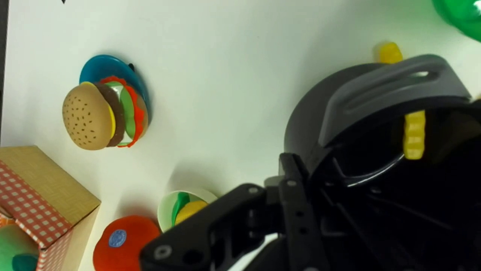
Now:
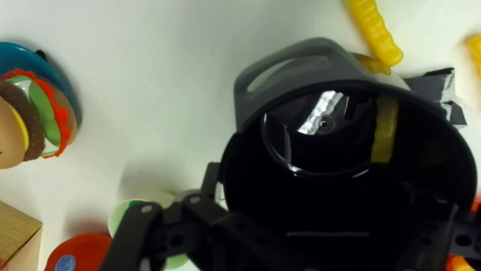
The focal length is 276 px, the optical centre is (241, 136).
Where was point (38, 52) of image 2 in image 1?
[129, 64]
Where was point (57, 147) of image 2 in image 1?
[131, 139]
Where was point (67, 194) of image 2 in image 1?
[126, 180]
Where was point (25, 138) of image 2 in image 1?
[113, 129]
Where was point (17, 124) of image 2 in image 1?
[110, 117]
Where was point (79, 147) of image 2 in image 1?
[144, 142]
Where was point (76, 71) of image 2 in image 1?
[154, 82]
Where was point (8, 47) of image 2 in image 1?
[109, 58]
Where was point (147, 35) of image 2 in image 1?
[214, 60]
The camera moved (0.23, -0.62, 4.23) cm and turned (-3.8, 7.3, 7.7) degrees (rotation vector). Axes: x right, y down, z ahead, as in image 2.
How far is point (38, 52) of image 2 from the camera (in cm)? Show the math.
Same point in image 1: (129, 64)
Lens distortion: small
Without the rotation = (129, 64) rotated by (3.8, -7.3, -7.7) degrees = (72, 58)
Parallax in x = 72 - 38 = 34 px
Pixels from centre = 72 - 241 = -169 px
Depth = (focal length × move right - pixels from centre × move ahead) / parallax = (276 × 0.23 - (-169) × 4.23) / 34 = (63.48 - (-714.87)) / 34 = 778.35 / 34 = 22.9 cm
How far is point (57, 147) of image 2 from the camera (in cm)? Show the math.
Same point in image 1: (131, 139)
Lens distortion: small
Without the rotation = (131, 139) rotated by (3.8, -7.3, -7.7) degrees = (88, 138)
Parallax in x = 88 - 57 = 31 px
Pixels from centre = 88 - 241 = -153 px
Depth = (focal length × move right - pixels from centre × move ahead) / parallax = (276 × 0.23 - (-153) × 4.23) / 31 = (63.48 - (-647.19)) / 31 = 710.67 / 31 = 22.9 cm
